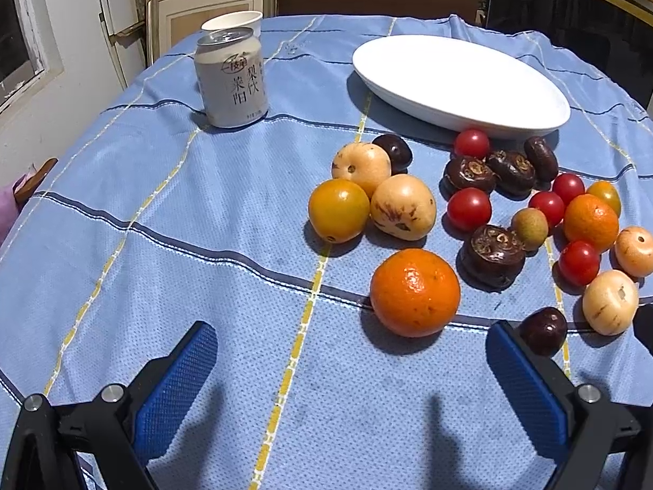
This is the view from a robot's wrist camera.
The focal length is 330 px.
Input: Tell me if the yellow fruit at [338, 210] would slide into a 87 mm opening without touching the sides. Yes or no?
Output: yes
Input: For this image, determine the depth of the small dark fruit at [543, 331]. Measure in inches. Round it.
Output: about 6 in
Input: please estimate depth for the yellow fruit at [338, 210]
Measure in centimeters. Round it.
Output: about 19 cm
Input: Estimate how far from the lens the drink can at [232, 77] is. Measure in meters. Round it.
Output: about 0.25 m
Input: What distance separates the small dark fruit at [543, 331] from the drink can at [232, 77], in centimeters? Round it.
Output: about 29 cm
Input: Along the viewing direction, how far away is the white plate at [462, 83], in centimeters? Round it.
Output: about 36 cm
